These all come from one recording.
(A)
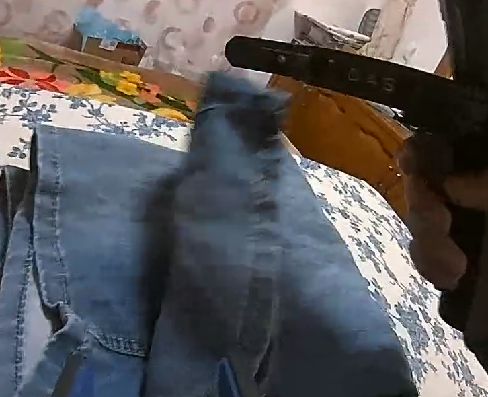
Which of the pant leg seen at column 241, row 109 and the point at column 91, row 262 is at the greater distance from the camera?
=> the pant leg seen at column 241, row 109
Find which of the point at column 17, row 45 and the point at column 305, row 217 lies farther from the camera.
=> the point at column 17, row 45
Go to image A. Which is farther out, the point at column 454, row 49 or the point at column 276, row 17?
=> the point at column 276, row 17
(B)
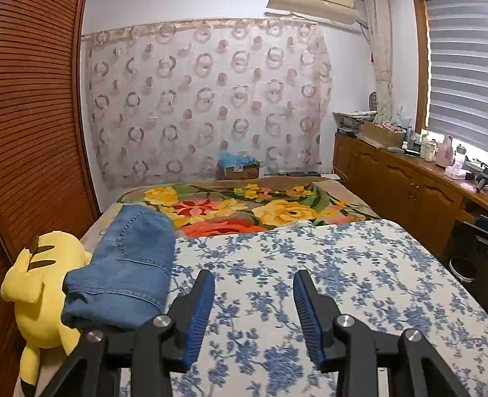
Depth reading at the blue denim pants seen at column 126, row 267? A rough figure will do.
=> 32 centimetres
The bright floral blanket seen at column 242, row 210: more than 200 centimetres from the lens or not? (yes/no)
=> no
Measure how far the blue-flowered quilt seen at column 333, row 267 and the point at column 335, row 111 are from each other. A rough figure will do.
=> 219 centimetres
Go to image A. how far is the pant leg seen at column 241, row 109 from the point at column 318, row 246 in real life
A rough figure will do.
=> 11 centimetres
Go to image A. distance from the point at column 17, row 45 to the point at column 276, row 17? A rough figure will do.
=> 157 centimetres
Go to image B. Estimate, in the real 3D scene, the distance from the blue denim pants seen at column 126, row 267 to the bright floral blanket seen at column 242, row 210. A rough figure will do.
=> 90 centimetres
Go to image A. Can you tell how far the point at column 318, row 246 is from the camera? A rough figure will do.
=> 30 centimetres
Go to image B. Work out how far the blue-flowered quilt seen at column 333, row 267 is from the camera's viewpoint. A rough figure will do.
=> 39 centimetres
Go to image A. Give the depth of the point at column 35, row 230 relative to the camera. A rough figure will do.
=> 22 centimetres
